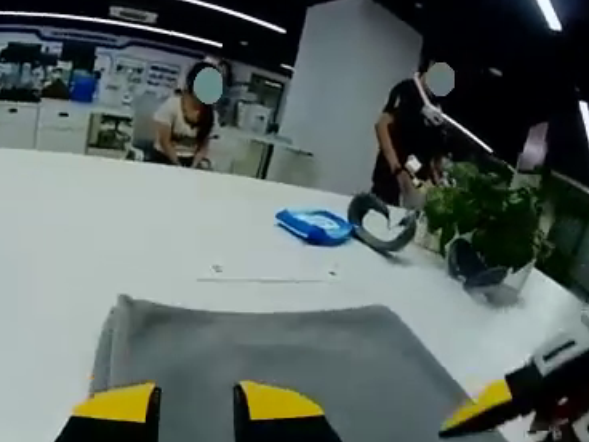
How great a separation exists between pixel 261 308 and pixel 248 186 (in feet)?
2.040

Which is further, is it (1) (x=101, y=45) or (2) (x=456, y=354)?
(1) (x=101, y=45)

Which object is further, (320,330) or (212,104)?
(212,104)

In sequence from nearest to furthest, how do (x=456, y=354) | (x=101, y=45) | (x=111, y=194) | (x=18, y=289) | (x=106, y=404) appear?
(x=106, y=404) < (x=18, y=289) < (x=456, y=354) < (x=111, y=194) < (x=101, y=45)

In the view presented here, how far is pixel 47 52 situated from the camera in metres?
3.930

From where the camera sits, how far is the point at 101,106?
8.009ft

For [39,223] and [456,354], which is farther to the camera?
[456,354]

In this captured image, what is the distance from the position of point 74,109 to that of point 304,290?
7.745 ft

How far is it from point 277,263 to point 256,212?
0.812ft

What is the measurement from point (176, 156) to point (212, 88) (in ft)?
1.515

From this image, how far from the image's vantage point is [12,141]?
1759 mm

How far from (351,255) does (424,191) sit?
1.122m

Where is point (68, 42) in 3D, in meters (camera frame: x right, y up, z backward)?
(-3.574, 3.115, -4.182)

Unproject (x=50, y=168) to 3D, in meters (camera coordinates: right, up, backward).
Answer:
(-0.522, 0.121, -0.594)

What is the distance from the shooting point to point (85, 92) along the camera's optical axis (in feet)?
8.569

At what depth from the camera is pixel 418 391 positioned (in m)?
0.317

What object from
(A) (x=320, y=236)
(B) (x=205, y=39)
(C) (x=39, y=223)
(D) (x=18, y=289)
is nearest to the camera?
(D) (x=18, y=289)

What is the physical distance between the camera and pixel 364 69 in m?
3.193

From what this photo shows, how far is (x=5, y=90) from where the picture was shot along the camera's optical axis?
1.738 m

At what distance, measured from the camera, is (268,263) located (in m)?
0.510

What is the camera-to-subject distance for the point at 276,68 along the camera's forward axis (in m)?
5.956

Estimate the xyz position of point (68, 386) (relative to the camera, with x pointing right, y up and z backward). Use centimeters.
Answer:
(-15.3, -12.0, -18.0)

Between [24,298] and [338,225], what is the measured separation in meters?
0.635
